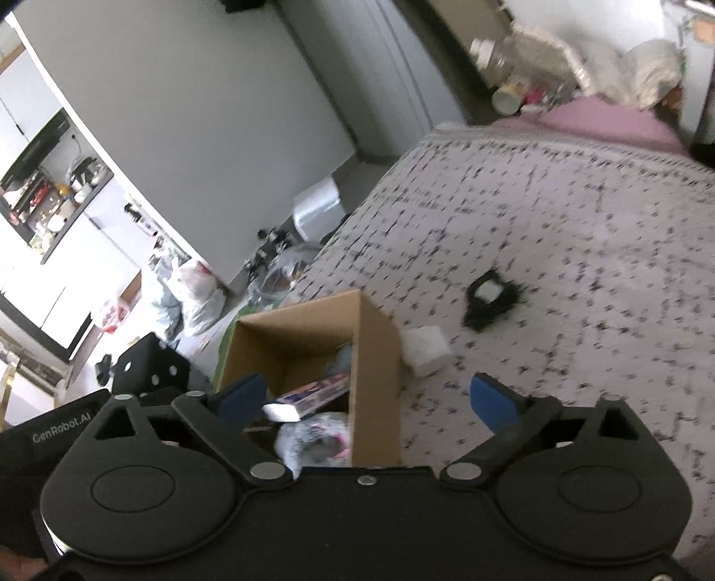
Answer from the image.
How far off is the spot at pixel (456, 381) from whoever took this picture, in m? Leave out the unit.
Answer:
0.297
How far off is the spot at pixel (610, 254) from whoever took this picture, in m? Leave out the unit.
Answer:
0.286
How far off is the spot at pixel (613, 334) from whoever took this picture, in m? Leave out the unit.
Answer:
0.242
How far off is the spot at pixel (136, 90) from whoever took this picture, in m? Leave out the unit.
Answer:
0.791
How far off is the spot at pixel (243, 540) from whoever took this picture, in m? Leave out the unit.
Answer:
0.038
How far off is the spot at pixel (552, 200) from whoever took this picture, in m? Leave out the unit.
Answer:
0.356
